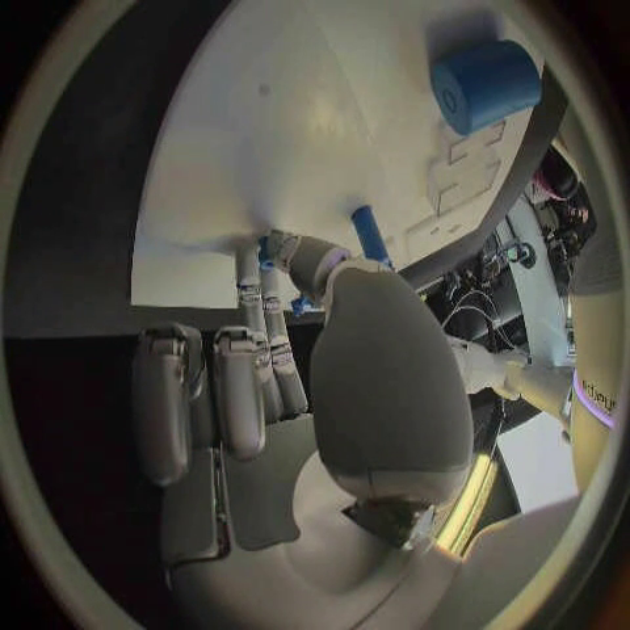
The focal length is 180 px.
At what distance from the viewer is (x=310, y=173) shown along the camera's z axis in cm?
9.3

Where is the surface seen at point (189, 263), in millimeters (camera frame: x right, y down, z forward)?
(-96, -32, 118)

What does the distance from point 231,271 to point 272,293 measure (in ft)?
0.20

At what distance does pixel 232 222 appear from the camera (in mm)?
102

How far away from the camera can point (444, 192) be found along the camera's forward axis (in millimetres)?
110

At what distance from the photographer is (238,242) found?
0.12m

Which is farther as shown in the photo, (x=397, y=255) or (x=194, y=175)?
(x=397, y=255)

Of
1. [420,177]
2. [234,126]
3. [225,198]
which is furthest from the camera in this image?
[420,177]

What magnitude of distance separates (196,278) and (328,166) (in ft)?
0.44

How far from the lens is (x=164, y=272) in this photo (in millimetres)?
113

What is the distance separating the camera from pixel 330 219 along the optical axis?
13.5 cm

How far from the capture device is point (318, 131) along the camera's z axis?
0.07 m

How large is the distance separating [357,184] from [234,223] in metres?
0.09

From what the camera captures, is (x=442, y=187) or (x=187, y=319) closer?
(x=442, y=187)

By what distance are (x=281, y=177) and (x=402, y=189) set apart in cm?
10.5

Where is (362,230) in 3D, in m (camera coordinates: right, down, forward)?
(0.038, -0.049, 0.121)

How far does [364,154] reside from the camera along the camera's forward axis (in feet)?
0.29

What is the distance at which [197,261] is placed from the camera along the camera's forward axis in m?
0.12

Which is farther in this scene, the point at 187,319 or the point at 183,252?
the point at 187,319

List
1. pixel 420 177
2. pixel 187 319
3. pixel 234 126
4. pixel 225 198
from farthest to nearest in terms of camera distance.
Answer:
1. pixel 187 319
2. pixel 420 177
3. pixel 225 198
4. pixel 234 126

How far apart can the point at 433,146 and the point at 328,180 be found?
0.08 meters

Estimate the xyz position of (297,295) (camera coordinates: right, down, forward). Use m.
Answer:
(-0.022, -0.022, 0.275)

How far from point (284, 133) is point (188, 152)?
0.147ft
